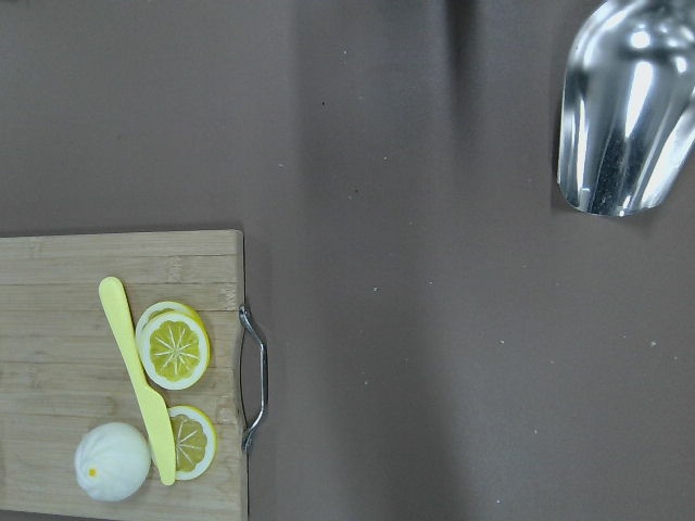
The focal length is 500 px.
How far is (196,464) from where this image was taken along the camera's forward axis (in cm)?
39.8

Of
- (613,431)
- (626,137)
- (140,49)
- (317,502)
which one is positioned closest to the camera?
(626,137)

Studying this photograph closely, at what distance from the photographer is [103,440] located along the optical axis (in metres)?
0.389

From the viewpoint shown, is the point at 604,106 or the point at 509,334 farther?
the point at 509,334

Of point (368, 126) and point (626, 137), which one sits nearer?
point (626, 137)

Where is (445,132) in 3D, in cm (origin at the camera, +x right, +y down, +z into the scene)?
(7.4, -9.7, 38.6)

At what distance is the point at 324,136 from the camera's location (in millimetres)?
404

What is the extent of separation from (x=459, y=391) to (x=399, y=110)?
222 mm

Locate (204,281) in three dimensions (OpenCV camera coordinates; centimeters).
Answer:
(-11.6, 1.8, 40.3)

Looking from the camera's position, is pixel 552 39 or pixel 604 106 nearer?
pixel 604 106

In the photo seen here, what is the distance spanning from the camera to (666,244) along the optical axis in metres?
0.355

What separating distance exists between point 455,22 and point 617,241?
0.670 feet

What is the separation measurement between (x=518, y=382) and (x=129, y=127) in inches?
15.09

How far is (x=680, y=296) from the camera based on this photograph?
0.353 metres

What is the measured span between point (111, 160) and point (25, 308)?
149mm

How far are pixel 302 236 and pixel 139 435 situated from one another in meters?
0.207

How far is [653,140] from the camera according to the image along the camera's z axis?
0.335 meters

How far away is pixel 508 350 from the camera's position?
37.4 cm

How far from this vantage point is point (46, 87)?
454 mm

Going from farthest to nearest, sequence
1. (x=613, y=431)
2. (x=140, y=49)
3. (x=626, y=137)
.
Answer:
(x=140, y=49), (x=613, y=431), (x=626, y=137)

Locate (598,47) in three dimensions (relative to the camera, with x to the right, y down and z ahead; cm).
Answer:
(16.7, -14.2, 33.5)

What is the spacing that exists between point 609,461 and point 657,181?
201mm

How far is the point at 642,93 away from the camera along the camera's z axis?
0.333 metres
